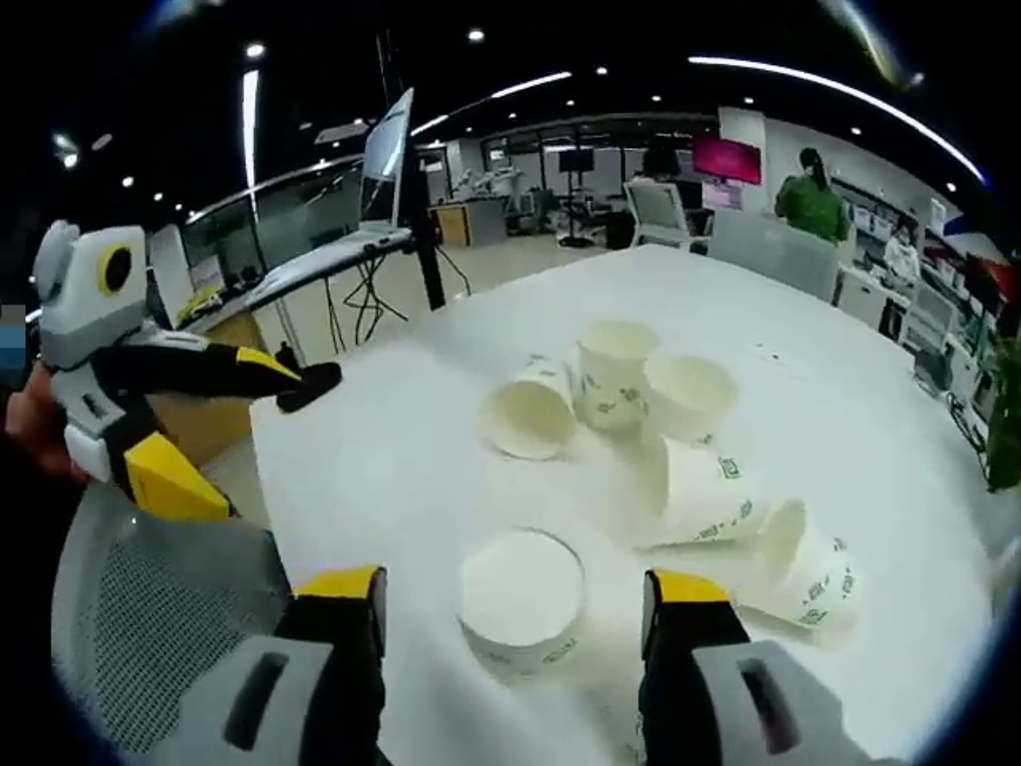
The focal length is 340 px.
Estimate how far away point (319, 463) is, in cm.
28.7
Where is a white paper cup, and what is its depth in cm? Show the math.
Position in the image: (527, 418)
Opposite edges: (508, 385), (566, 444)
Size in the image = √((566 - 508)² + (444 - 385)²) = 83 px
Physical size ≈ 6.8 cm
Depth = focal length · physical size / size in the image = 340 · 6.8 / 83 = 27.9 cm
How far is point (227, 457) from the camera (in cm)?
132.8
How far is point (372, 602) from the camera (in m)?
0.079
